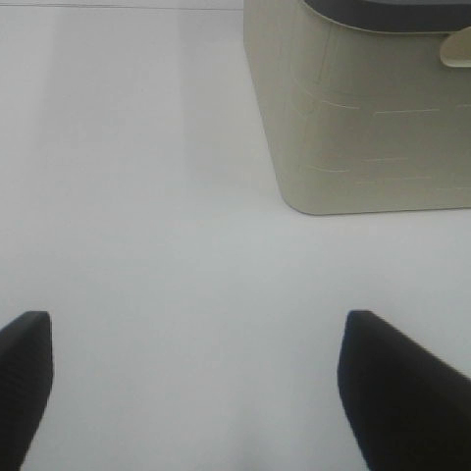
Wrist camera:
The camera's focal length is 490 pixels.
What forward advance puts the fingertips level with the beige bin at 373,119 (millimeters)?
The beige bin at 373,119: 262 millimeters.
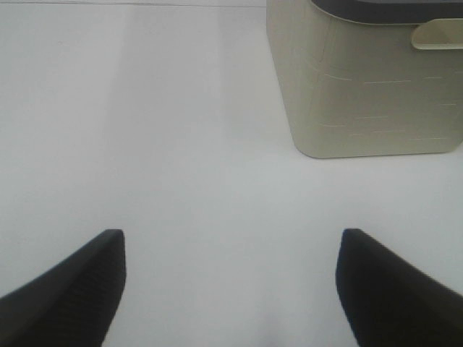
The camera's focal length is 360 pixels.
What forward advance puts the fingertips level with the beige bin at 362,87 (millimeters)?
The beige bin at 362,87: 261 millimeters.
